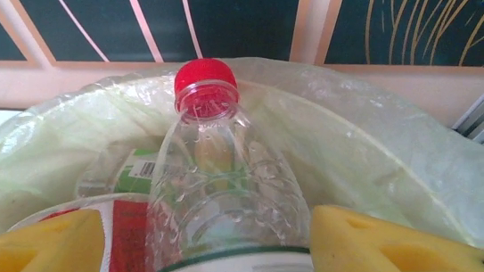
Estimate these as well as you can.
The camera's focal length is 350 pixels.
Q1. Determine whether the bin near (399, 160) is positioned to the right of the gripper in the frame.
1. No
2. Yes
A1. 2. Yes

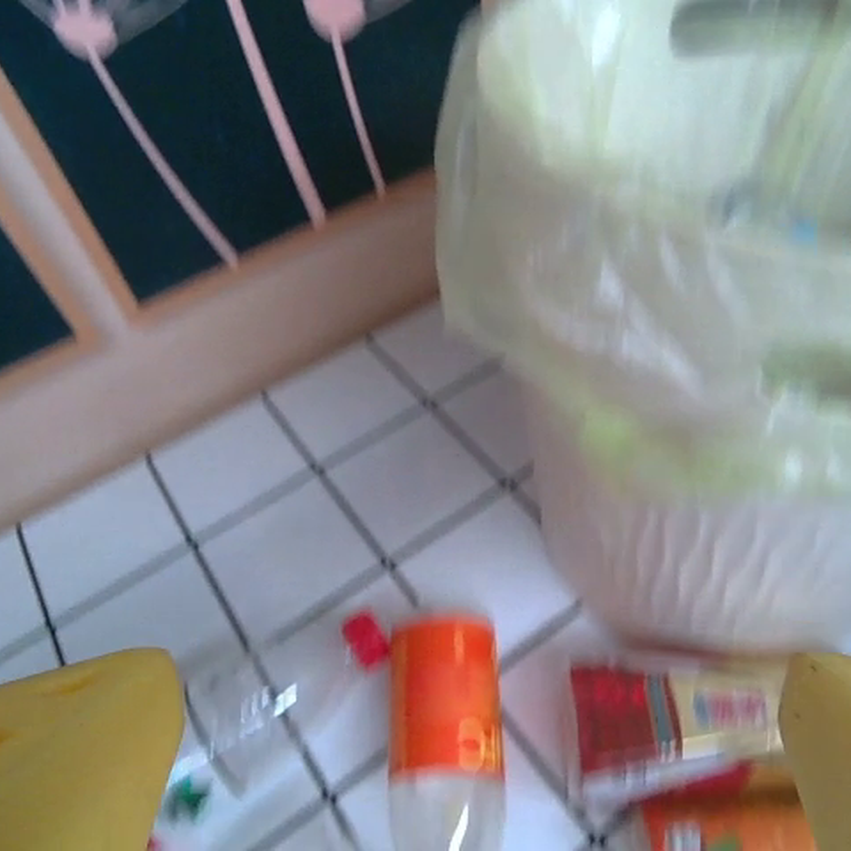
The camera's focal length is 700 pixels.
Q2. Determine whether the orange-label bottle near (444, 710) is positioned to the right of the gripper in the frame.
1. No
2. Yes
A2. 1. No

